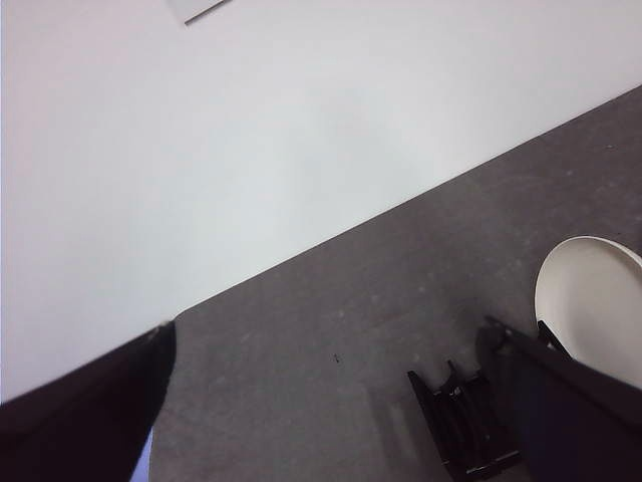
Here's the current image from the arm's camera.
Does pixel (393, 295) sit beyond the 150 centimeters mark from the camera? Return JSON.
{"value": false}
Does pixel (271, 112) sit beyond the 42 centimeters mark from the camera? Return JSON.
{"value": true}
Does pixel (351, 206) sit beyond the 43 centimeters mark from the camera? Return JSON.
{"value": true}
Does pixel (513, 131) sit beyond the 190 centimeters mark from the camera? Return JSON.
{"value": false}
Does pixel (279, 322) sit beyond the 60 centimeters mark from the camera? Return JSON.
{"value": true}
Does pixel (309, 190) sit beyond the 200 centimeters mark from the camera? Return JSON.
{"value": false}
